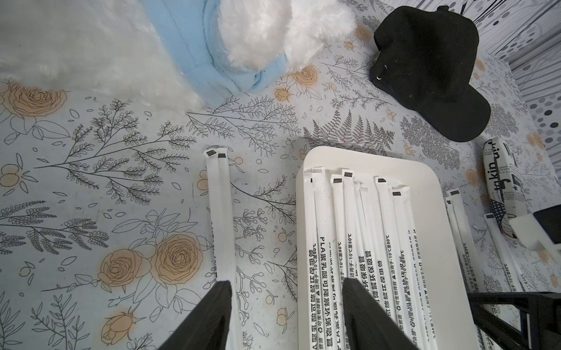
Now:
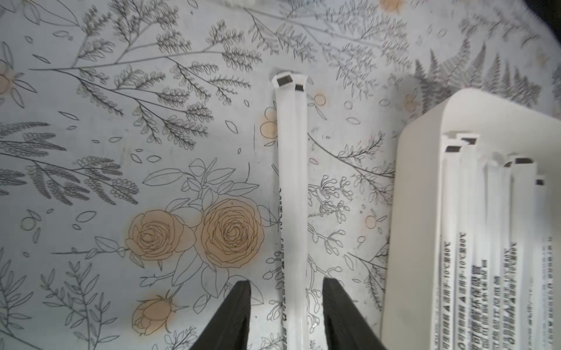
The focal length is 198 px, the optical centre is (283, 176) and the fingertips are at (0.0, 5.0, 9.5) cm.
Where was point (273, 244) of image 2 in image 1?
[210, 262]
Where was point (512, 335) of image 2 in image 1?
[398, 303]
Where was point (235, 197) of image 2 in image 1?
[180, 232]
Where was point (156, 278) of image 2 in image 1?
[121, 299]
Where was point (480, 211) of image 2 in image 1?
[355, 219]
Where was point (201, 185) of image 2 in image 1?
[154, 227]
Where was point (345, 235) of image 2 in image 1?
[264, 249]
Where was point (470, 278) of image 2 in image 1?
[358, 265]
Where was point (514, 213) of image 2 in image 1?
[383, 216]
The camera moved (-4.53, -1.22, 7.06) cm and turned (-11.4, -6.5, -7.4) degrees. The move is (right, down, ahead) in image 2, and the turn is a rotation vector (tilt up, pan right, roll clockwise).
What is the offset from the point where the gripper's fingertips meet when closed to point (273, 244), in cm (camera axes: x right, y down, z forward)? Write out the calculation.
In image 1: (210, 262)
Lens distortion: small
Without the rotation = (210, 262) rotated by (11.4, 6.5, 7.4) degrees = (231, 209)
Parallax in x = 231 − 273 = -42 px
Pixels from centre = 231 − 283 = -52 px
Depth = (focal length × move right − pixels from centre × move ahead) ÷ parallax = (198 × (-4.53) − (-52) × 7.06) ÷ (-42) = (-896.94 − (-367.12)) ÷ (-42) = -529.82 ÷ (-42) = 12.6 cm
Right of the camera ≈ -0.7 cm
Down from the camera ≈ 4.1 cm
From the fingertips = (right, down, depth) − fingertips = (-0.7, 4.1, 12.6) − (0.0, 5.0, 9.5) = (-0.7, -0.9, 3.1) cm
Would closing now pinch that exact spot? no
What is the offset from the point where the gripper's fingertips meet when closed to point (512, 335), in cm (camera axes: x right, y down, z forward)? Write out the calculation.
In image 1: (398, 303)
Lens distortion: small
Without the rotation = (398, 303) rotated by (11.4, 6.5, 7.4) degrees = (401, 273)
Parallax in x = 401 − 512 = -111 px
Pixels from centre = 401 − 283 = 118 px
Depth = (focal length × move right − pixels from centre × move ahead) ÷ parallax = (198 × (-4.53) − 118 × 7.06) ÷ (-111) = (-896.94 − 833.08) ÷ (-111) = -1730.02 ÷ (-111) = 15.6 cm
Right of the camera ≈ 18.2 cm
Down from the camera ≈ 11.8 cm
From the fingertips = (right, down, depth) − fingertips = (18.2, 11.8, 15.6) − (0.0, 5.0, 9.5) = (18.2, 6.8, 6.1) cm
Would closing now pinch that exact spot? no
